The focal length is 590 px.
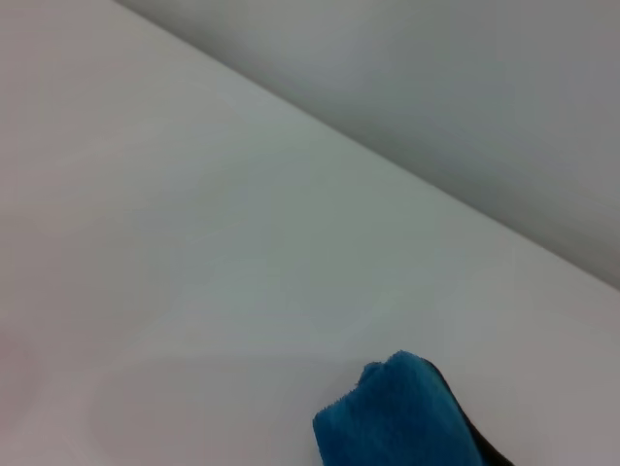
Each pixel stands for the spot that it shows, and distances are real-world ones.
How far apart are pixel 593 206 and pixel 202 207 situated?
21.2cm

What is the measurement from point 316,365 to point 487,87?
175 mm

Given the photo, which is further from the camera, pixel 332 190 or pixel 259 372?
pixel 332 190

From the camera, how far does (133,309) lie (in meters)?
0.28

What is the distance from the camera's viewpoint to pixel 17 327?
266 mm

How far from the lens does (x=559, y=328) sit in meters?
0.30

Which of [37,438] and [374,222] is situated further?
[374,222]

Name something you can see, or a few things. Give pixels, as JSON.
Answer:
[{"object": "blue rag", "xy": [397, 418]}]

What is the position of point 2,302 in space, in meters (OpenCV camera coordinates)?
(-0.141, 0.032, 0.274)

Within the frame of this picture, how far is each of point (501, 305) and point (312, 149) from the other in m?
0.16

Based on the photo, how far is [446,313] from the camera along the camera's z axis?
0.30m

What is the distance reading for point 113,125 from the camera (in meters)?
0.38

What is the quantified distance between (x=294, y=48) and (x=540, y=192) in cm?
18.5

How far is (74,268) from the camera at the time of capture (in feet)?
0.96

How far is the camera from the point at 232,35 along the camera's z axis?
1.415 feet

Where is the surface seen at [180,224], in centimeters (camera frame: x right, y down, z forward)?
(-7.1, -0.5, 32.5)

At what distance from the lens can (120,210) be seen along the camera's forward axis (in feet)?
1.08
